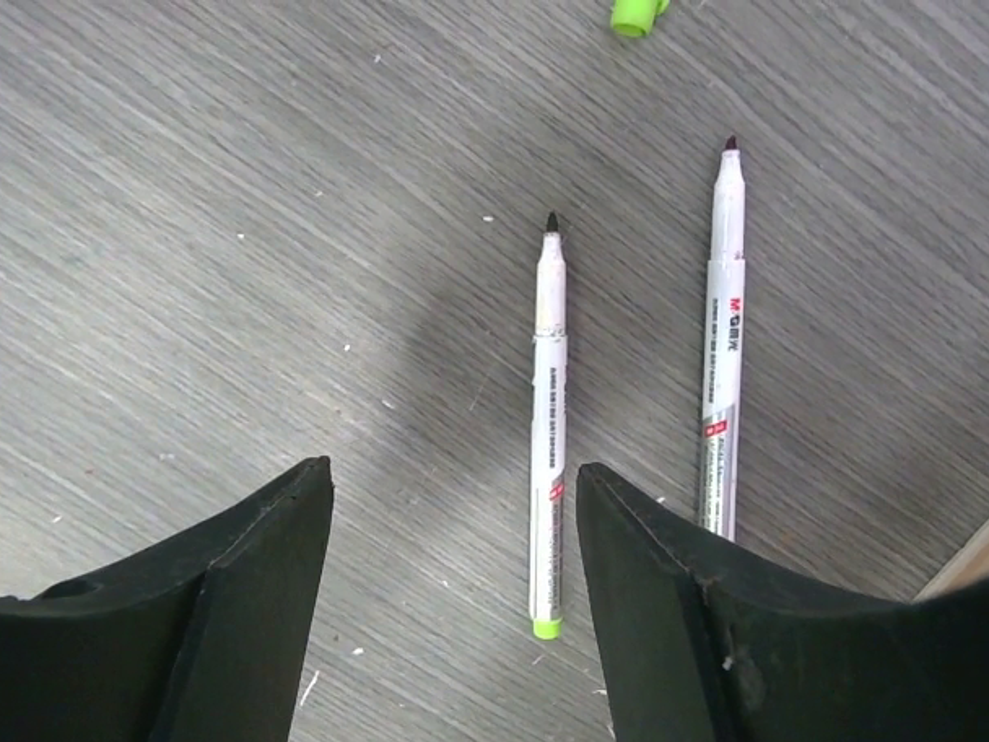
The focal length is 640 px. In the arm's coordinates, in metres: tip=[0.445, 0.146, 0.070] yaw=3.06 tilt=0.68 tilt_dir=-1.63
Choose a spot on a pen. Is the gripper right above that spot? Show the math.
Pen: at (552, 340)
Where the gripper would land: (458, 422)
Error right in the picture: about 0.028 m
Error up in the picture: about 0.026 m
Picture right, in the arm's axes = (cos(yaw), sin(yaw)) = (cos(3.06), sin(3.06)) = (-0.997, 0.082)
Picture up, in the arm's axes = (-sin(yaw), cos(yaw)) = (-0.082, -0.997)
Move = error right * picture right + error up * picture up = 0.028 * (-0.997, 0.082) + 0.026 * (-0.082, -0.997) = (-0.030, -0.024) m
Target = tip + move = (0.445, 0.146) + (-0.030, -0.024) = (0.415, 0.122) m
Length of the move = sqrt((-0.030)^2 + (-0.024)^2) = 0.038 m
Lined up (within 0.02 m)? 0.038 >= 0.02, so no
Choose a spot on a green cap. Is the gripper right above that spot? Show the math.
Green cap: at (547, 630)
Where the gripper would land: (458, 422)
Error right in the picture: about 0.030 m
Error up in the picture: about -0.068 m
Picture right, in the arm's axes = (cos(yaw), sin(yaw)) = (cos(3.06), sin(3.06)) = (-0.997, 0.082)
Picture up, in the arm's axes = (-sin(yaw), cos(yaw)) = (-0.082, -0.997)
Move = error right * picture right + error up * picture up = 0.030 * (-0.997, 0.082) + (-0.068) * (-0.082, -0.997) = (-0.024, 0.070) m
Target = tip + move = (0.445, 0.146) + (-0.024, 0.070) = (0.421, 0.216) m
Length of the move = sqrt((-0.024)^2 + 0.070^2) = 0.074 m
Lined up (within 0.02 m)? 0.074 >= 0.02, so no
